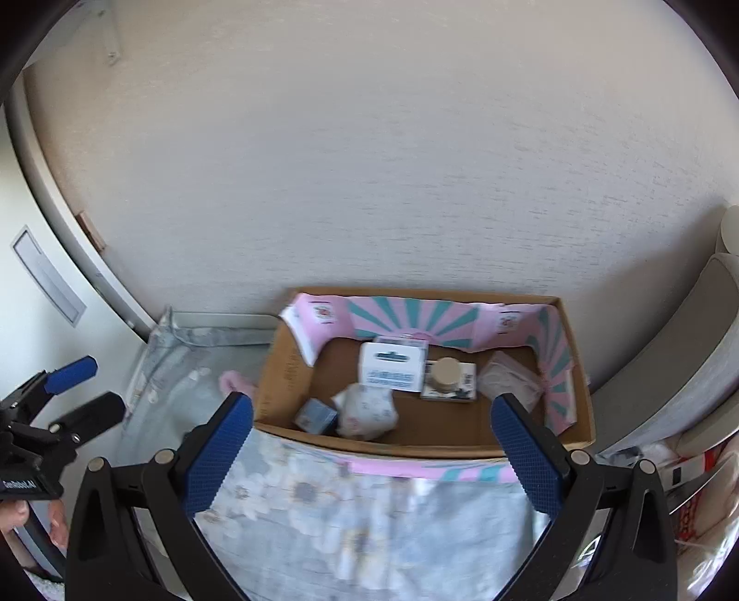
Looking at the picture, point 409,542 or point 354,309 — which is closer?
point 409,542

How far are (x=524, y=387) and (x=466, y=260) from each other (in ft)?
0.535

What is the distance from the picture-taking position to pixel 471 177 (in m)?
0.210

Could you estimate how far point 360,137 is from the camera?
0.204 metres

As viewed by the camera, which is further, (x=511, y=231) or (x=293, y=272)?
(x=293, y=272)

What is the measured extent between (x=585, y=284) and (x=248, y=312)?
44.7 centimetres

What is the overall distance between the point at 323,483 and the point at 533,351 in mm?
303

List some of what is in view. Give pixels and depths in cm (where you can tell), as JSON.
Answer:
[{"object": "cardboard box", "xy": [416, 449], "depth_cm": 19.7}, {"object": "small blue box", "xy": [315, 415], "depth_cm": 29.5}, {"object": "clear plastic case", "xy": [508, 382]}, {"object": "wrapped tissue pack", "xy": [367, 412], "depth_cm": 28.3}, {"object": "round beige lid", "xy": [447, 371], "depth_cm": 28.7}, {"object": "white Super Deer carton", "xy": [393, 368], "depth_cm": 28.0}]

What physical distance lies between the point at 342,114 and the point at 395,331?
9.92 inches

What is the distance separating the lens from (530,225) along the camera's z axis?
225mm

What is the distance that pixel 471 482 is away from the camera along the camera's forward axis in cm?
25.3

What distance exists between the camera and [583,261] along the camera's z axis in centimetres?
22.8

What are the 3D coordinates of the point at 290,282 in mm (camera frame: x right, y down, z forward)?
(-94, -38, 343)

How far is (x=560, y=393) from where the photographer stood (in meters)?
0.227

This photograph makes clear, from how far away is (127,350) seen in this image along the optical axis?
15.43 inches

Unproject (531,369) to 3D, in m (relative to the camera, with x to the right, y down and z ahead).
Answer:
(0.204, 0.069, 0.302)

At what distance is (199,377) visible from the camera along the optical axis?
37.7 cm

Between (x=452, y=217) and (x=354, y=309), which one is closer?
(x=452, y=217)
